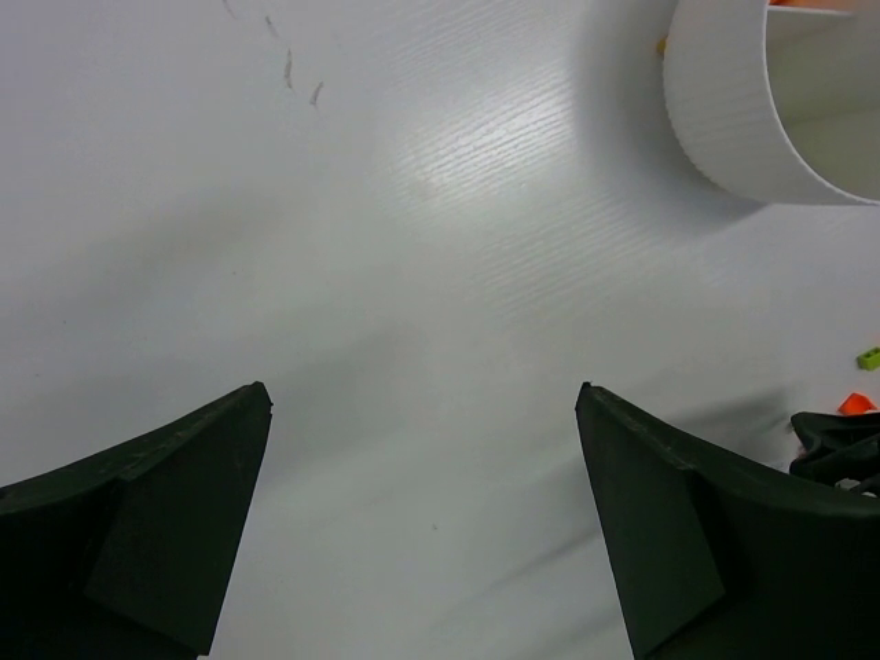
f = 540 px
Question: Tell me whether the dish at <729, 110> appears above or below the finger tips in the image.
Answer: above

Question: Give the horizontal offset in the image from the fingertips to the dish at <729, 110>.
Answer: 14 cm to the right

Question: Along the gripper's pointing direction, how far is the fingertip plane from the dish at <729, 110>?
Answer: 15 cm

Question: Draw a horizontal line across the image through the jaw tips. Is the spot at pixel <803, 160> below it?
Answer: no

